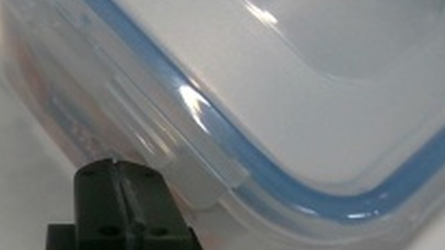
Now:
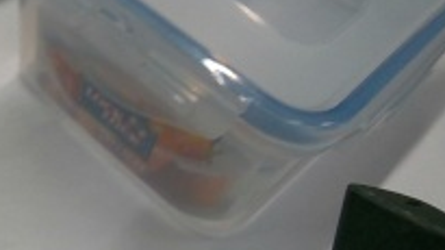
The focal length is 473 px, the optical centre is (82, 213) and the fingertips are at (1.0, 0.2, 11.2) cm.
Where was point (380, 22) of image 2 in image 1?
out of view
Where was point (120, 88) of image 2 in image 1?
[85, 107]
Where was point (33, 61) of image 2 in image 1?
out of view
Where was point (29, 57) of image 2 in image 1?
out of view
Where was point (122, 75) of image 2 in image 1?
[90, 93]
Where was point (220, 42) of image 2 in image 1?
[212, 65]
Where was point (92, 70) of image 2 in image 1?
[55, 77]
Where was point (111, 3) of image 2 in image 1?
out of view
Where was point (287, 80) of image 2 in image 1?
[305, 137]
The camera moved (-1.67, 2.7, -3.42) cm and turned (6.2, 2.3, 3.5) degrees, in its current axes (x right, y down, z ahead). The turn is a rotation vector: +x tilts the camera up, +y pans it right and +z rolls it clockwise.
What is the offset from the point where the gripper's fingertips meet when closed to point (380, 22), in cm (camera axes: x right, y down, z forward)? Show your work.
Match in image 1: out of view, so can't triangulate
Depth ≈ 13.5 cm
Right of the camera = (x − centre x) × depth / focal length = (380 − 82) × 13.5 / 473 = 8.5 cm
Down from the camera = (y − centre y) × depth / focal length = (22 − 213) × 13.5 / 473 = -5.5 cm
Offset = (right, down, depth) − fingertips = (8.5, -5.5, 13.5) − (1.0, 0.2, 11.2) = (7.5, -5.7, 2.3) cm
Between the fingers? no
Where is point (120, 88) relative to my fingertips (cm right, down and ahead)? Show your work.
Match in image 1: (85, 107)
Lens distortion: small
Corrected for the turn = (85, 107) rotated by (-6.2, -2.3, -3.5) degrees = (61, 160)
Shift in y = 160 − 88 = 72 px
Pixels from centre = 160 − 213 = -53 px
Depth = (focal length × move down − pixels from centre × move ahead) / shift = (473 × 2.7 − (-53) × (-3.42)) / 72 = (1277.1 − 181.26) / 72 = 1095.84 / 72 = 15.2 cm
Right of the camera = (x − centre x) × depth / focal length = (120 − 82) × 15.2 / 473 = 1.2 cm
Down from the camera = (y − centre y) × depth / focal length = (88 − 213) × 15.2 / 473 = -4.0 cm
Offset = (right, down, depth) − fingertips = (1.2, -4.0, 15.2) − (1.0, 0.2, 11.2) = (0.2, -4.2, 4.0) cm
Between the fingers? no
